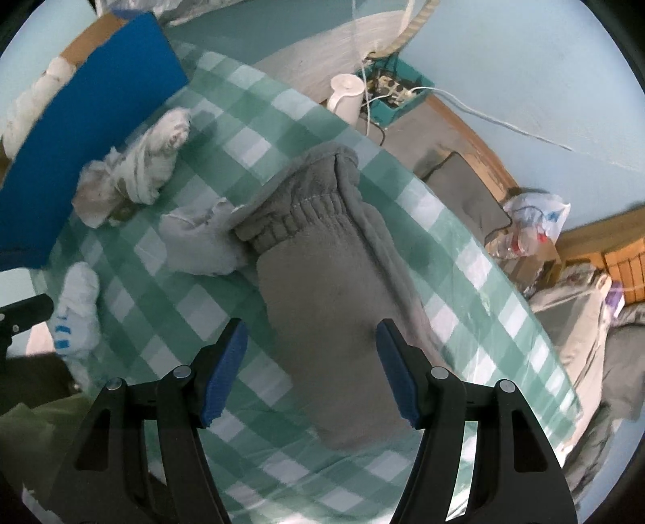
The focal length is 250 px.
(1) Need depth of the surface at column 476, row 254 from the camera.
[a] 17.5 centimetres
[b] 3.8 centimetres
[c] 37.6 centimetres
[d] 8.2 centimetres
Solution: [a]
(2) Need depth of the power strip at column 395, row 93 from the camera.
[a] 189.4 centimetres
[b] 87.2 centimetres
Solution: [b]
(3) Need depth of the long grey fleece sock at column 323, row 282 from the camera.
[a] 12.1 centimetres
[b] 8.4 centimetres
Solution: [a]
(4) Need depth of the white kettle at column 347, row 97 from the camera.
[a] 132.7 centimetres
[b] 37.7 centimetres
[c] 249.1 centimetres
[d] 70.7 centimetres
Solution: [d]
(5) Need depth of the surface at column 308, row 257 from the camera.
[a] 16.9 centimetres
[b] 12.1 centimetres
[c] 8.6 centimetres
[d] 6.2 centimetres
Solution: [b]
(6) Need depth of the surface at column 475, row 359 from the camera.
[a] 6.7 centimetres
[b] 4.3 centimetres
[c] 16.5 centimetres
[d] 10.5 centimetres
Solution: [c]
